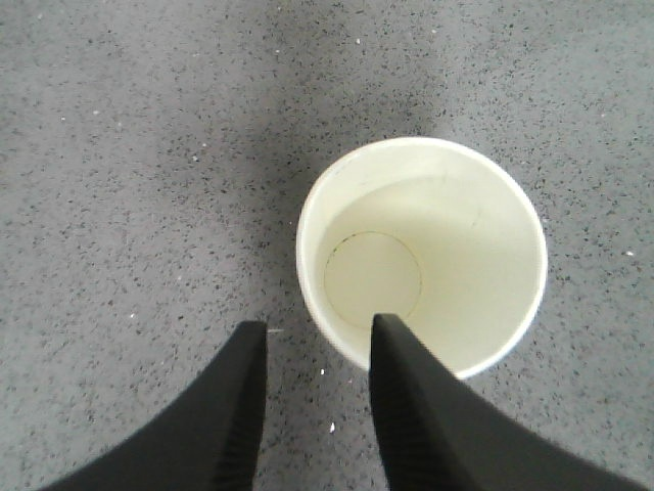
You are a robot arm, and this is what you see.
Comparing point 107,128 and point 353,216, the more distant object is point 107,128.
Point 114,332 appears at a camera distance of 0.299 m.
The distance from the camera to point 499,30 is 0.348 m.
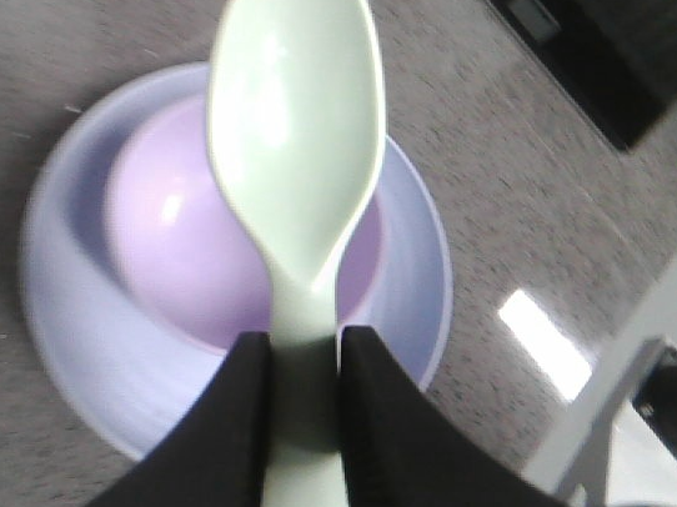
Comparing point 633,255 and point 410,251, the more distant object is point 633,255.
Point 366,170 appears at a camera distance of 0.125 m.
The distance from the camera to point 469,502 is 0.067 m.
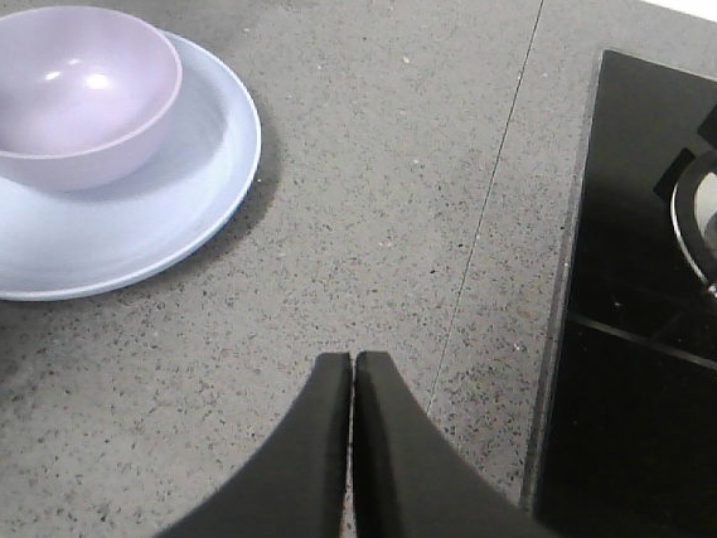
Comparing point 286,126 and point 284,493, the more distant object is point 286,126.
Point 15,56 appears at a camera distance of 0.389 m.
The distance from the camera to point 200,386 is 0.311 m.
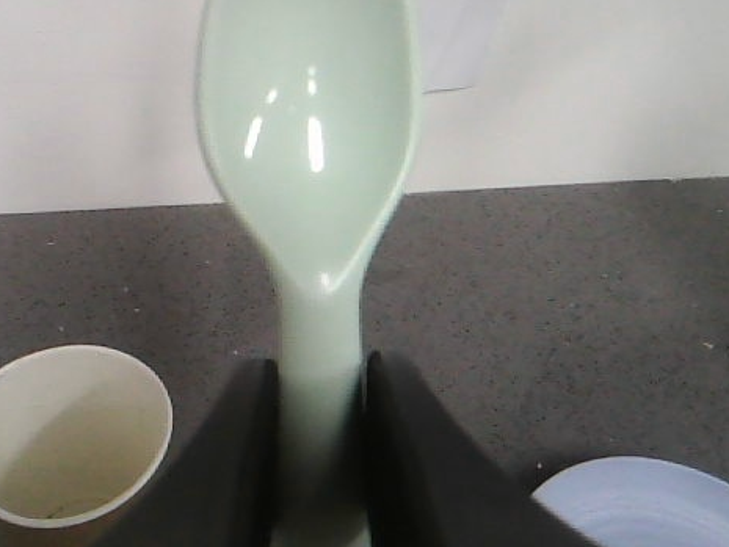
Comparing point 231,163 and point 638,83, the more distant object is point 638,83.
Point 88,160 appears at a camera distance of 0.585 m.
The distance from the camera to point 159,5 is 0.510 m.
